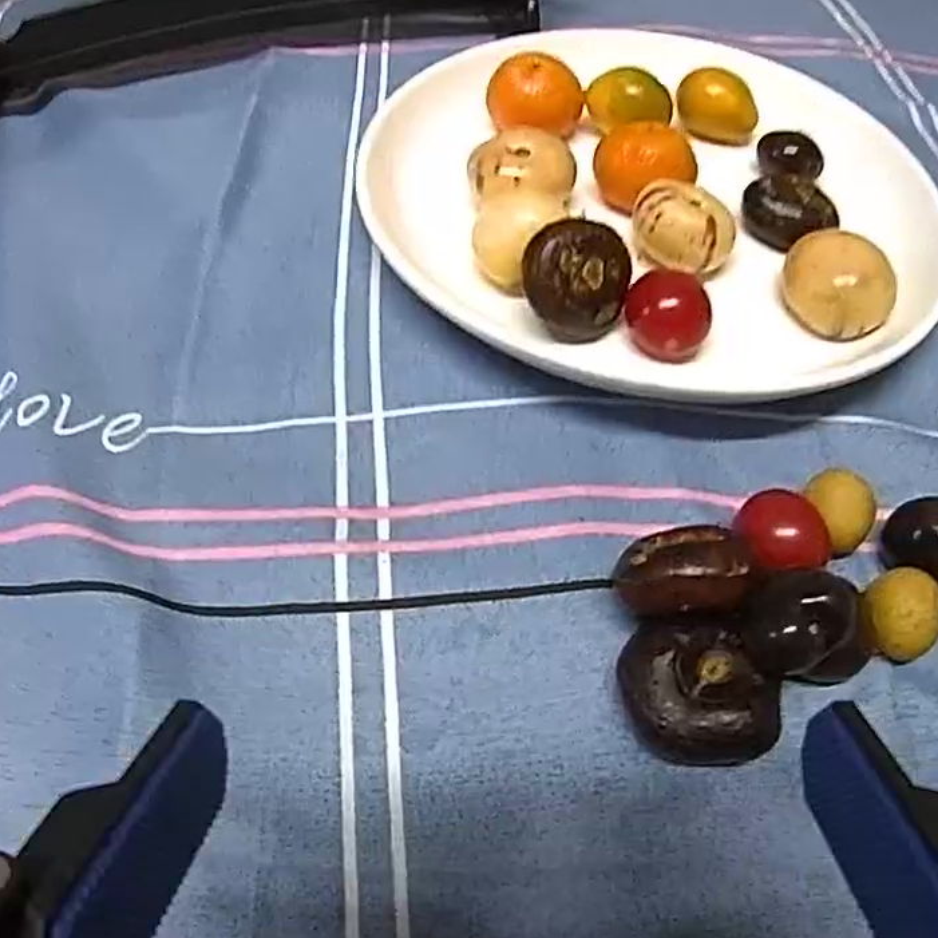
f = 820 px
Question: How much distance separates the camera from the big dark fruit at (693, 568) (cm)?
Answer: 22.0

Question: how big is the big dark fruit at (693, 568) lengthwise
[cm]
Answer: 4.0

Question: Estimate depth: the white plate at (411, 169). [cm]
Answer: 33.9

